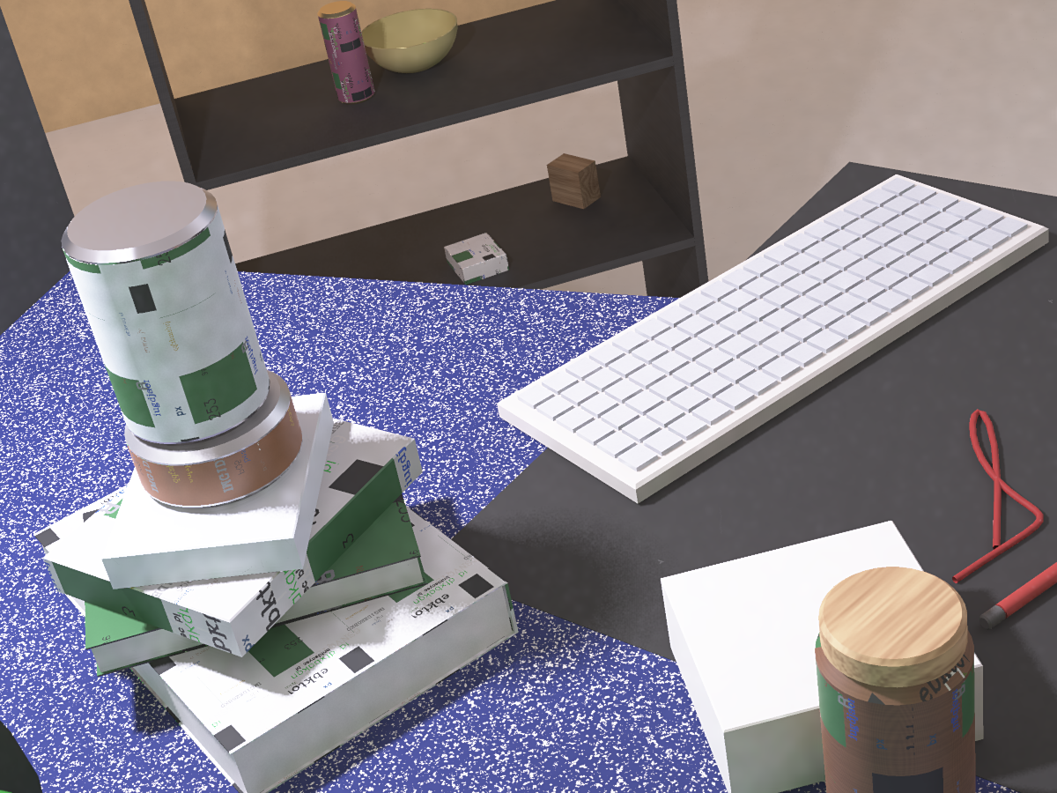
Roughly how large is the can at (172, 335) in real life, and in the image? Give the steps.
Physical size ≈ 12.6 cm
Edge pixels: (128, 188), (204, 441)
Apparent size = √((204 - 128)² + (441 - 188)²) = 264 px
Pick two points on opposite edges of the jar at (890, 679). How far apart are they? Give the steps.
Physical size ≈ 6.0 cm
Edge pixels: (818, 680), (974, 679)
Apparent size = √((974 - 818)² + (680 - 679)²) = 156 px
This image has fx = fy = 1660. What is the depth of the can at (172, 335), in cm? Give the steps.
Depth = focal length · physical size / apparent size = 1660 · 12.6 / 264 = 79.2 cm
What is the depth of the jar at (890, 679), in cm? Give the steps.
Depth = focal length · physical size / apparent size = 1660 · 6.0 / 156 = 63.8 cm
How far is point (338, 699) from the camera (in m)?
0.803
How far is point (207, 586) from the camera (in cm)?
80.6
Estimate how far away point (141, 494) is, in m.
0.842
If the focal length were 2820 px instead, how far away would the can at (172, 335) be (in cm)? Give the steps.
Depth = focal length · physical size / apparent size = 2820 · 12.6 / 264 = 134.6 cm
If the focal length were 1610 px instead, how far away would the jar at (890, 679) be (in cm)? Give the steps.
Depth = focal length · physical size / apparent size = 1610 · 6.0 / 156 = 61.9 cm
